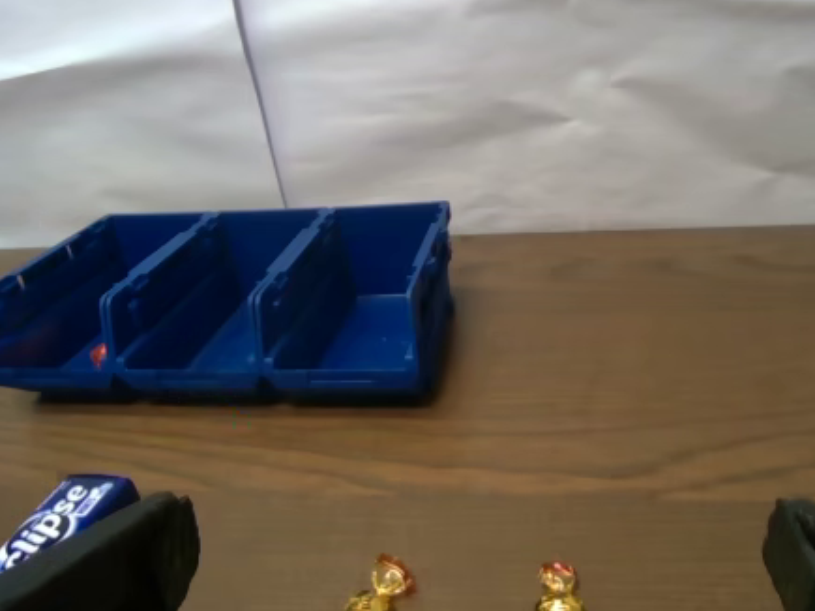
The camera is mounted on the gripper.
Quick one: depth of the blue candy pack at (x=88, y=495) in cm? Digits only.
31.0
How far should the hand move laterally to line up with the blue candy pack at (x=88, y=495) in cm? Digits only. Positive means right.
-20.6
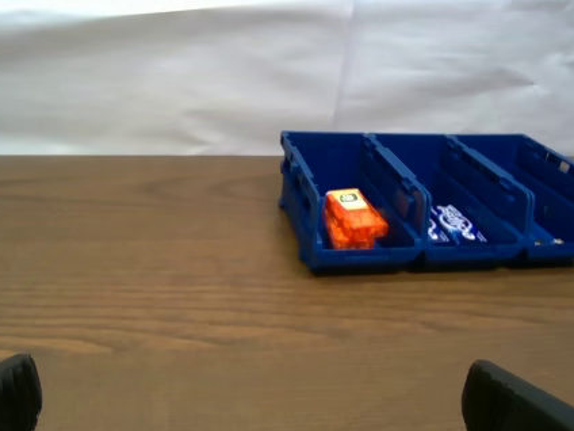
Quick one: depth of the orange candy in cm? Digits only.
39.8
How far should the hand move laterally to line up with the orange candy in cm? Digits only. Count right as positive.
+8.3
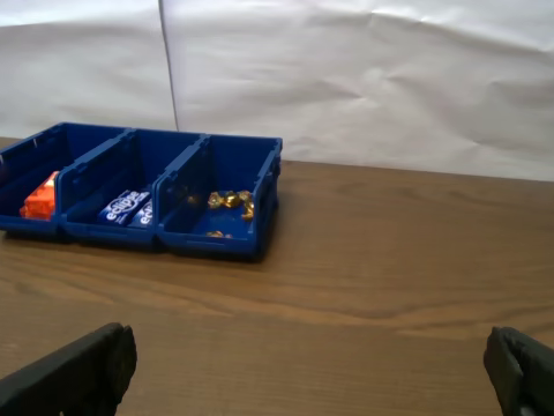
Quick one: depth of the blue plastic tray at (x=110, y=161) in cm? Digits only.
43.3
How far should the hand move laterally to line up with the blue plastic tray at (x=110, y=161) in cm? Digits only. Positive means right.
-24.1
